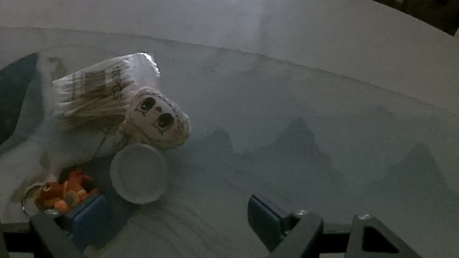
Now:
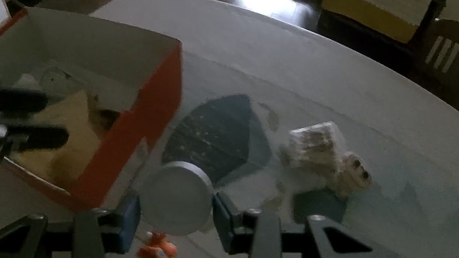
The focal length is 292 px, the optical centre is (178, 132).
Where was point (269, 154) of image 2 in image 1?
[39, 119]
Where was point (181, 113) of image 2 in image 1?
out of view
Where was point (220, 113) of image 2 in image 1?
[2, 83]
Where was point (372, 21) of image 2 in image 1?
out of view
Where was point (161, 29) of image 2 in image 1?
out of view
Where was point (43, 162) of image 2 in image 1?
out of view
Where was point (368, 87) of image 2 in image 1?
out of view
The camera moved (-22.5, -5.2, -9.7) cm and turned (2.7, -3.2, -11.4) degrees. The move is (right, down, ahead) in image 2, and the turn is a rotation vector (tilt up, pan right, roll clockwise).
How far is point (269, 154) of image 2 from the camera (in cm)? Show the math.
Same point in image 1: (39, 119)
Lens distortion: too large to triangulate
Estimated depth ~ 35.3 cm
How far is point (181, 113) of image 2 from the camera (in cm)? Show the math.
Same point in image 1: out of view, so can't triangulate
Estimated depth ~ 39.2 cm
